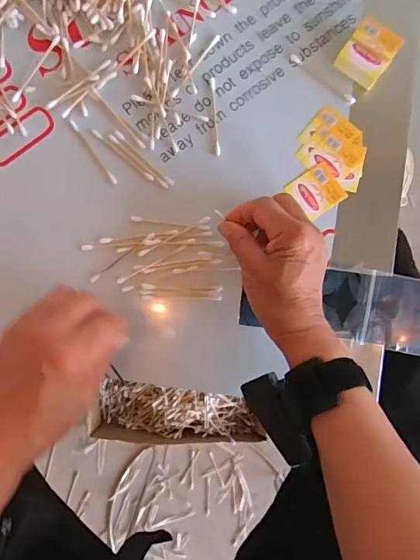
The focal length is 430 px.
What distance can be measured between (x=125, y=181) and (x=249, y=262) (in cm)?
14.3

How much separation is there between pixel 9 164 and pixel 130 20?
0.171m

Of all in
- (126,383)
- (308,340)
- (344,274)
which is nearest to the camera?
(308,340)

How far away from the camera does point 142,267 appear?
1.271ft

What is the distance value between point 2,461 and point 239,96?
346 millimetres

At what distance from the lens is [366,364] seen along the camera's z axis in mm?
385

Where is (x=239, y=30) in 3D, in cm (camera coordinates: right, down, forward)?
(2.7, -23.2, 40.3)

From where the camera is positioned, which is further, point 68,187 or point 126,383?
point 126,383

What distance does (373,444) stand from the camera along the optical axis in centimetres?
26.7

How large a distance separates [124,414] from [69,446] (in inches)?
4.78

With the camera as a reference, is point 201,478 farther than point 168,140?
Yes

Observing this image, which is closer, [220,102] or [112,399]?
[220,102]

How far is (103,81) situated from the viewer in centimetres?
39.3

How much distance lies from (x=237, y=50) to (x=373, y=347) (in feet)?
0.980

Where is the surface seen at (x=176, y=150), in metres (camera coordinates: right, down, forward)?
(-0.031, -0.119, 0.396)

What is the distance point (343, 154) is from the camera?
15.57 inches

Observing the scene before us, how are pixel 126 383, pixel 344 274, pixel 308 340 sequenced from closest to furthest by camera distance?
1. pixel 308 340
2. pixel 344 274
3. pixel 126 383

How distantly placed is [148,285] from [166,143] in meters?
0.132

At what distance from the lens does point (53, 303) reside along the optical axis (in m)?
0.297

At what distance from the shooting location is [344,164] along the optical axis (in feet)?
1.297

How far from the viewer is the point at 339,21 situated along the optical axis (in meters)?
0.401

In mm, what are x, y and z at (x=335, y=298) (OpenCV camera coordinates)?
(113, 16, 390)

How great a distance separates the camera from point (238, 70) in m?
0.401
